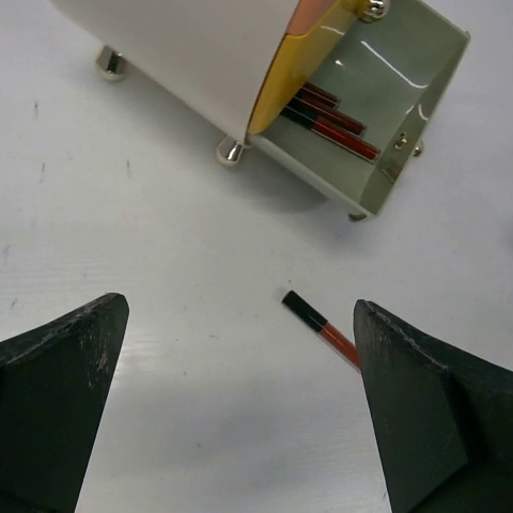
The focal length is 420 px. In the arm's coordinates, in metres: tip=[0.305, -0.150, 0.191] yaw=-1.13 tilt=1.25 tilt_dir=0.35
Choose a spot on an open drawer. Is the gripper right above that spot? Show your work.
Open drawer: at (415, 118)
Where the gripper would land: (180, 362)
Error right in the image ≈ 0.175 m
Error up in the image ≈ 0.202 m
Image right, in the arm's axes = (cos(yaw), sin(yaw)) = (cos(-1.13), sin(-1.13)) = (0.427, -0.904)
Image up, in the arm's axes = (-sin(yaw), cos(yaw)) = (0.904, 0.427)
Move = error right × image right + error up × image up = 0.175 × (0.427, -0.904) + 0.202 × (0.904, 0.427) = (0.257, -0.072) m
Goal = tip + move = (0.305, -0.150) + (0.257, -0.072) = (0.562, -0.222) m
Distance to move = √(0.257² + (-0.072)²) = 0.267 m
Lined up (within 0.02 m)? 0.267 ≥ 0.02, so no
